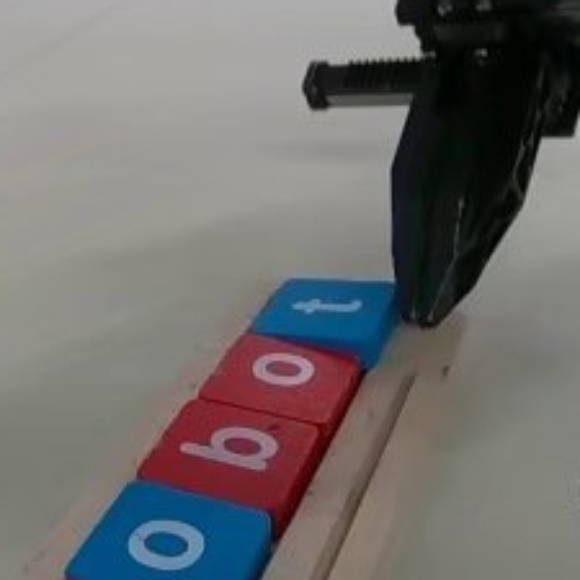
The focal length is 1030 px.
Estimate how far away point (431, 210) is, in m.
0.254
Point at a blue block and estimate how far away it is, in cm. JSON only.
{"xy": [186, 552], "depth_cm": 19.3}
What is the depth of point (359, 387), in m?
0.248
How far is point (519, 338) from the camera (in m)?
0.275
